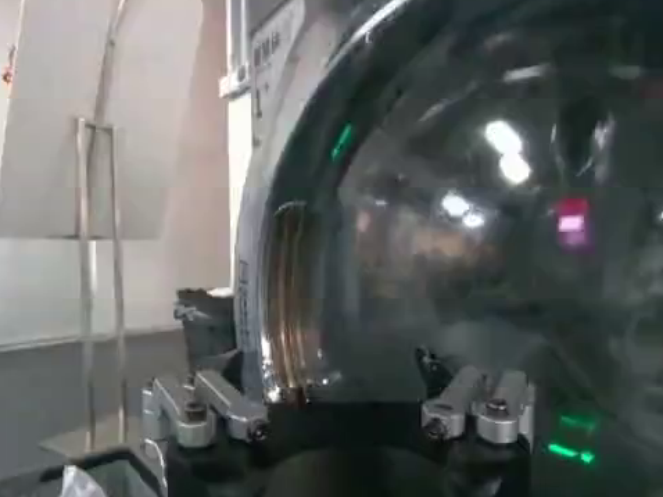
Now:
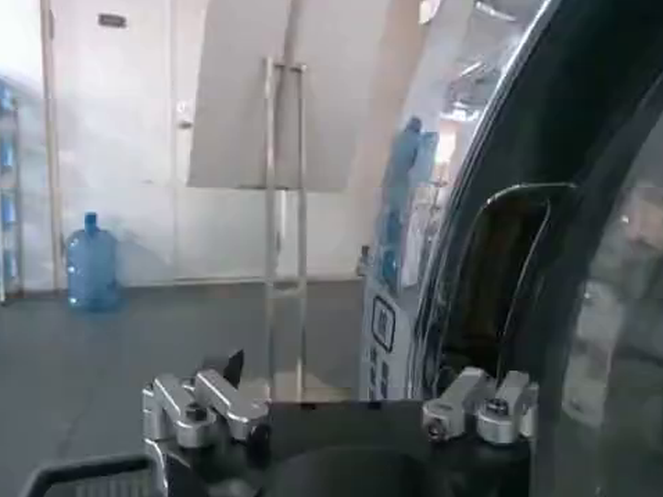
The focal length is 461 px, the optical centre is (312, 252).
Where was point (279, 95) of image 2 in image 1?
[91, 152]
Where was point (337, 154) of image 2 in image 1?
[149, 206]
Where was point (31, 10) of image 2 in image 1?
out of view
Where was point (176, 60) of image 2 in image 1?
out of view
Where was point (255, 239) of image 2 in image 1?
[62, 297]
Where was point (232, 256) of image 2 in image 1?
[34, 317]
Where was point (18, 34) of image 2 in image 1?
out of view
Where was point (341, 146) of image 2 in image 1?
[153, 199]
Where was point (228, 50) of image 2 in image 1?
[38, 110]
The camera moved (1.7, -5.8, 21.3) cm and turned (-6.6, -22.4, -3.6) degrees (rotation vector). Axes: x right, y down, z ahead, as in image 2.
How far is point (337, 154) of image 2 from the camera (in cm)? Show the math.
In image 1: (149, 206)
Lens distortion: small
With the camera's turn undone = (149, 206) rotated by (6.6, 22.4, 3.6) degrees = (339, 151)
Disparity in y = 151 - 154 = -3 px, too small to triangulate
Depth ≈ 144.1 cm
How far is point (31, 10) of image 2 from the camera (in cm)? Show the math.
In image 1: out of view, so can't triangulate
Depth ≈ 261.5 cm
